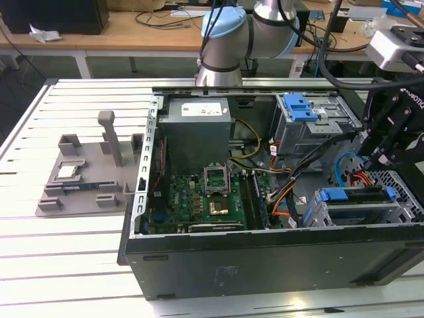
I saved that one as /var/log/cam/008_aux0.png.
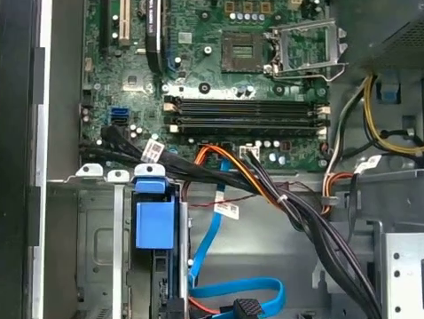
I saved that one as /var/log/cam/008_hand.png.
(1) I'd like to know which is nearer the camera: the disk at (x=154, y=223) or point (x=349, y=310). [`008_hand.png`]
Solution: the disk at (x=154, y=223)
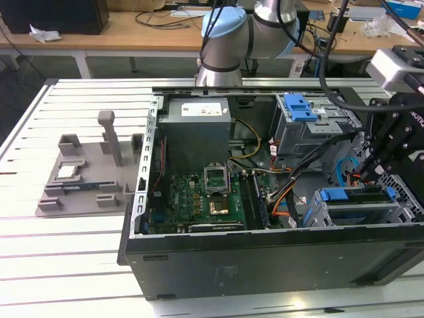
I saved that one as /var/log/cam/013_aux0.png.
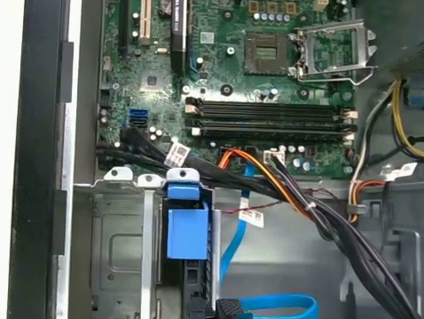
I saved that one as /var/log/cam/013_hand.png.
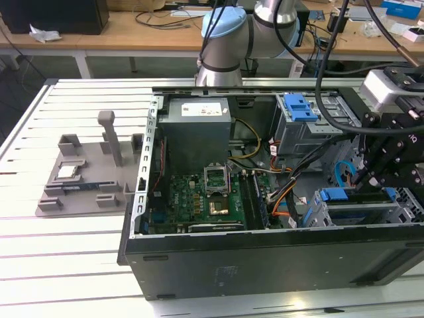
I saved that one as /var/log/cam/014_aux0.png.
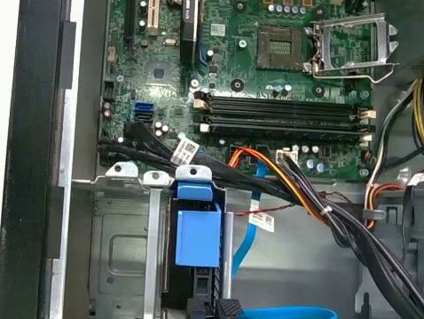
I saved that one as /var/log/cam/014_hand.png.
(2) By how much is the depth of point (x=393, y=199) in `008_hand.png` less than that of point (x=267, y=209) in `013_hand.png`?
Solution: 9.6 centimeters
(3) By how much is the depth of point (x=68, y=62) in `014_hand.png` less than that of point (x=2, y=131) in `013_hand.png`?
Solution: 17.5 centimeters
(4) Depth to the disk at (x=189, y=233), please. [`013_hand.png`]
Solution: about 18.3 centimeters
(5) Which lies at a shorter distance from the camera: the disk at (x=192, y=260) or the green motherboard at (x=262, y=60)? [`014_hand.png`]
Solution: the disk
